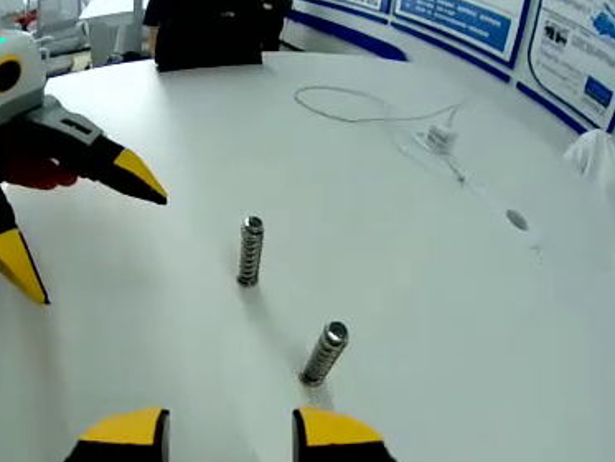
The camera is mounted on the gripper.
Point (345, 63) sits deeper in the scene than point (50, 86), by 31 cm.
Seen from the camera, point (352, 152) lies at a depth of 45 cm.
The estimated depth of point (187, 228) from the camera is 29 cm.
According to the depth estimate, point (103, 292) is 22 cm from the camera.
